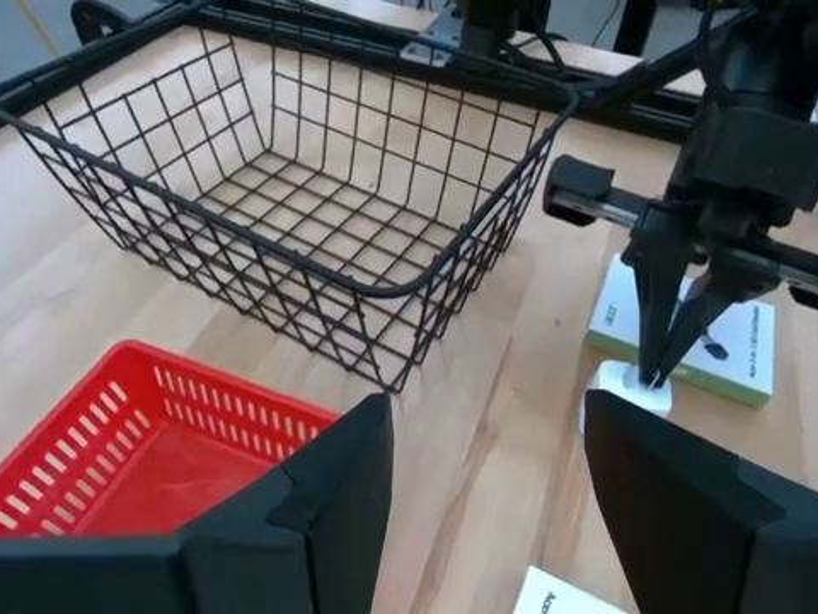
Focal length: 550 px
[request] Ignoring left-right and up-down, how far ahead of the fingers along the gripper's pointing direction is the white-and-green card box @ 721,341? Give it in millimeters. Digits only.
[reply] 238
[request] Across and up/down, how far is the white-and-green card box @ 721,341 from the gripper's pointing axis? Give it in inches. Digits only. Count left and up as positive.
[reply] [-7.0, -3.4]
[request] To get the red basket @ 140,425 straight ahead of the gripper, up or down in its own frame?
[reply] down
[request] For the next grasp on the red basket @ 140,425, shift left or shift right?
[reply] left
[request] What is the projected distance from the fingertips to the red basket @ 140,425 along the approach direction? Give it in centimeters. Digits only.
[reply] 16.4
